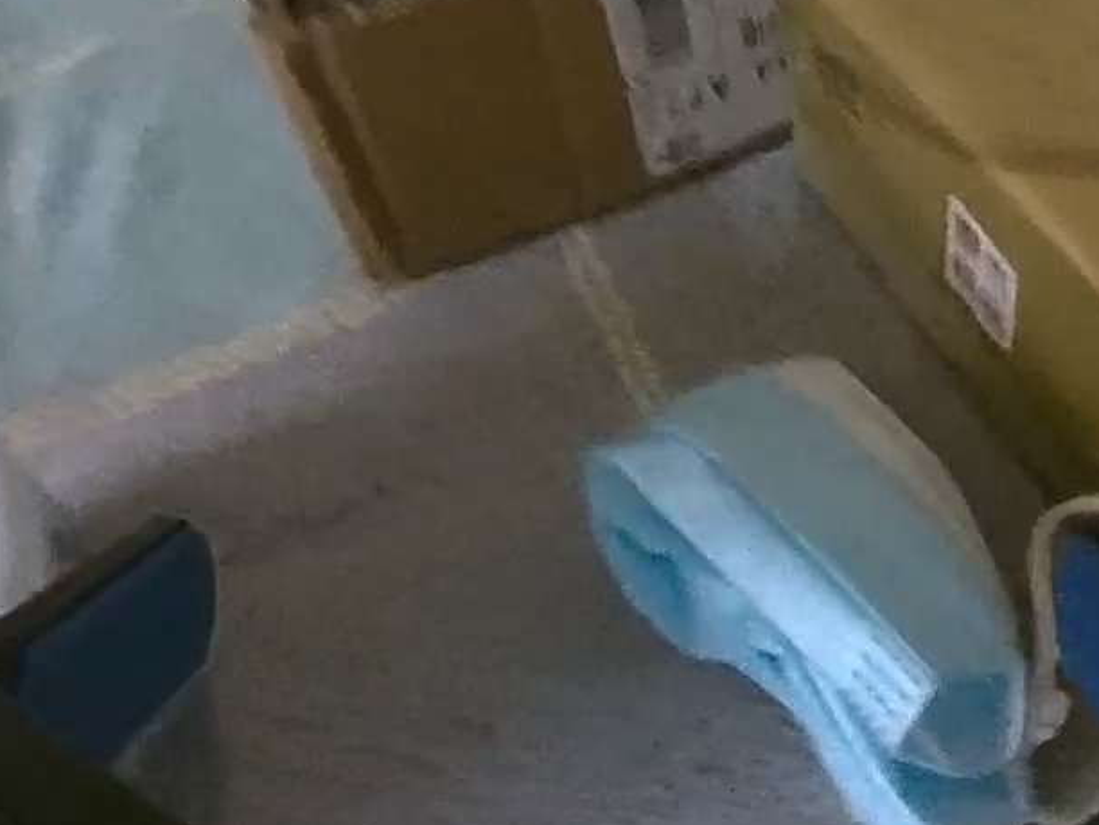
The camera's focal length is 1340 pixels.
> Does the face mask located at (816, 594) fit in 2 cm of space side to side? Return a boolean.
false
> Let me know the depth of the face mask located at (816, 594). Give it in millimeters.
162
